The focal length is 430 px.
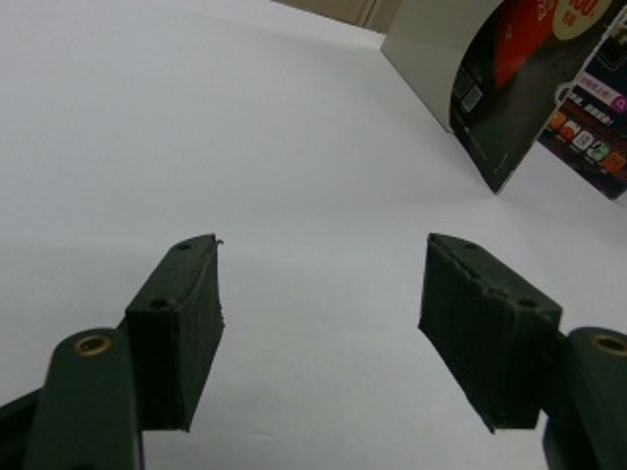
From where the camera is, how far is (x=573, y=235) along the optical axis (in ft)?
0.947

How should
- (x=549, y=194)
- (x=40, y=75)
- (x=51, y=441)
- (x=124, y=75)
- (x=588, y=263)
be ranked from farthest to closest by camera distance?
(x=549, y=194)
(x=588, y=263)
(x=124, y=75)
(x=40, y=75)
(x=51, y=441)

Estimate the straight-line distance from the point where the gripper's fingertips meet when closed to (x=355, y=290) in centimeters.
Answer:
7.0

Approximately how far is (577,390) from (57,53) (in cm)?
26.4

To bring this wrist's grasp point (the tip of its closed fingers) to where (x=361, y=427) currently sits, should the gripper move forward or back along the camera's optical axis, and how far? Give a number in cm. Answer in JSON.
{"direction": "forward", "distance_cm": 2.6}

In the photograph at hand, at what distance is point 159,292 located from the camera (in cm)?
7.4

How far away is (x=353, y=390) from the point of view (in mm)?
146

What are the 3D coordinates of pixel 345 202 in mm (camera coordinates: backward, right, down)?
(-222, 16, -17)

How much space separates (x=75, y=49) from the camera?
228mm

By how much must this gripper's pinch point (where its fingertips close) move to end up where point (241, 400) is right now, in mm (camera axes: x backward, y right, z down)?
(-17, -25, 44)

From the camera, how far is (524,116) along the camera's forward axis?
0.887 feet

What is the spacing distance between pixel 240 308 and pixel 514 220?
0.197m

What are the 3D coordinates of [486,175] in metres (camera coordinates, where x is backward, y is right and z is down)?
(-0.297, 0.118, -0.041)

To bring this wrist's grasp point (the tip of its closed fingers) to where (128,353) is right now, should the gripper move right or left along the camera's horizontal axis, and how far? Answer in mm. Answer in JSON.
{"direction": "left", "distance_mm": 31}

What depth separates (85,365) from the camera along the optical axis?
0.197 feet

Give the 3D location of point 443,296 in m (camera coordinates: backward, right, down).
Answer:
(-0.097, 0.029, 0.014)

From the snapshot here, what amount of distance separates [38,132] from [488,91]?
0.920 feet

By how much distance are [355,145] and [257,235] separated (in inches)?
4.48

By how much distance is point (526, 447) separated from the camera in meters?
0.158

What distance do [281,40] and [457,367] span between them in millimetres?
320

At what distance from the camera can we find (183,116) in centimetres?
22.2

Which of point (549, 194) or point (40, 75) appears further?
point (549, 194)

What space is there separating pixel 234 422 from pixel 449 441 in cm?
7.6

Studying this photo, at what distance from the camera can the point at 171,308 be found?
6.9 centimetres

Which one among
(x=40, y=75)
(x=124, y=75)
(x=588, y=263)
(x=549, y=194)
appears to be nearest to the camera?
(x=40, y=75)

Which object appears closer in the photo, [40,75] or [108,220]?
[108,220]

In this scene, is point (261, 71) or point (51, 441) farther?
point (261, 71)
